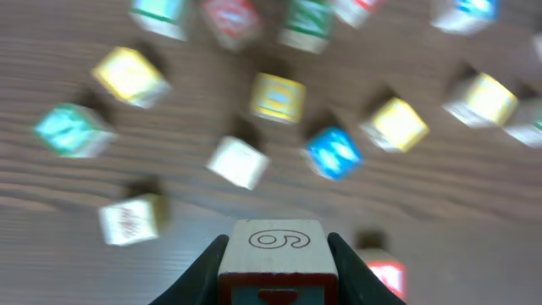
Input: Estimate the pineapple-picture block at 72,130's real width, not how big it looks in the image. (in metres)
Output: 0.047 m.
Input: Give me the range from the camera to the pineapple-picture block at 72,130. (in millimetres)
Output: 199 mm.
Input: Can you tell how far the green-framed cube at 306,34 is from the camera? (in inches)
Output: 8.5 in.
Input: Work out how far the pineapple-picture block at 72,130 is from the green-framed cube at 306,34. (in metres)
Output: 0.190 m.
